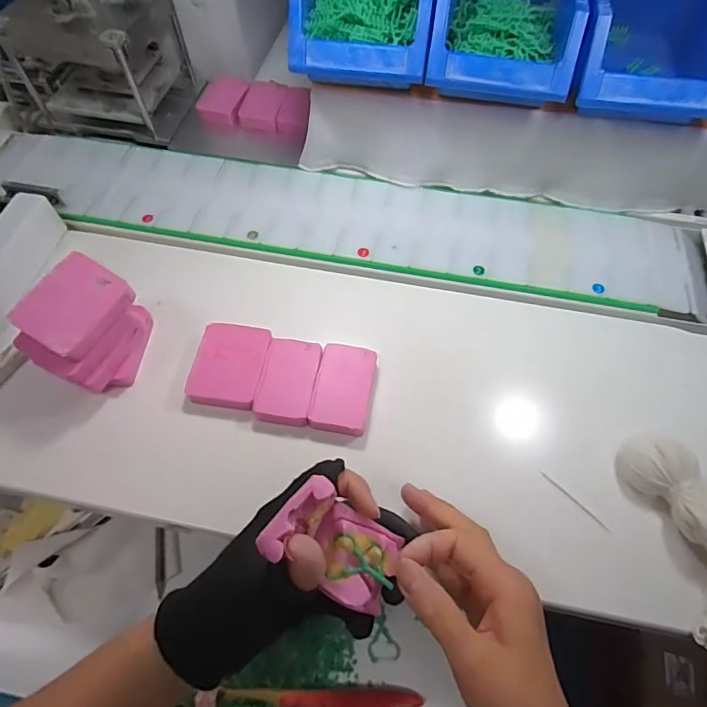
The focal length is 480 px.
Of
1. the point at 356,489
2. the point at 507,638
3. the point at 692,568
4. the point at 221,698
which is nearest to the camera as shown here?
the point at 507,638

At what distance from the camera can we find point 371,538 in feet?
0.917

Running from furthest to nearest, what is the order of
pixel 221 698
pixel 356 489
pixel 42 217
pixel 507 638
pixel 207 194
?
1. pixel 207 194
2. pixel 42 217
3. pixel 221 698
4. pixel 356 489
5. pixel 507 638

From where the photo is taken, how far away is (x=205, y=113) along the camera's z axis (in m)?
0.583

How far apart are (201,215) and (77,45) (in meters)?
0.233

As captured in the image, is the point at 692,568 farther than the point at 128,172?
No

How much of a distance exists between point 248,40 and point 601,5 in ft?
1.429

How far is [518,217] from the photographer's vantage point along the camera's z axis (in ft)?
1.615

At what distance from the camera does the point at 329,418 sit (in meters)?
0.382

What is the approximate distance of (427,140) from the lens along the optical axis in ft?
1.570

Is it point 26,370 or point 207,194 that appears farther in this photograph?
point 207,194

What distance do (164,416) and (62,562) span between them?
0.167 meters

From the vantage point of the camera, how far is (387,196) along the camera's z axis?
0.510m

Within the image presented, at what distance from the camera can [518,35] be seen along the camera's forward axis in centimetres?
42.1

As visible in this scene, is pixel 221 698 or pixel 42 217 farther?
pixel 42 217

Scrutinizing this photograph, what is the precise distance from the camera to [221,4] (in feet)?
1.852

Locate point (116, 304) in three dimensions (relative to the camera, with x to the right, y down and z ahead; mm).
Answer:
(-180, -38, 363)

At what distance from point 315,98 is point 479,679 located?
484 millimetres

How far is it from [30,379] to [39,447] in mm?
63

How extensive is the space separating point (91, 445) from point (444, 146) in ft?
1.406

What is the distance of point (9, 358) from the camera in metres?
0.421

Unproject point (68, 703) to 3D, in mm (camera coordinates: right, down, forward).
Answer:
(-142, 174, 247)

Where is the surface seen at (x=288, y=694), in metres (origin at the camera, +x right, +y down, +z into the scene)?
(-0.051, 0.269, 0.388)
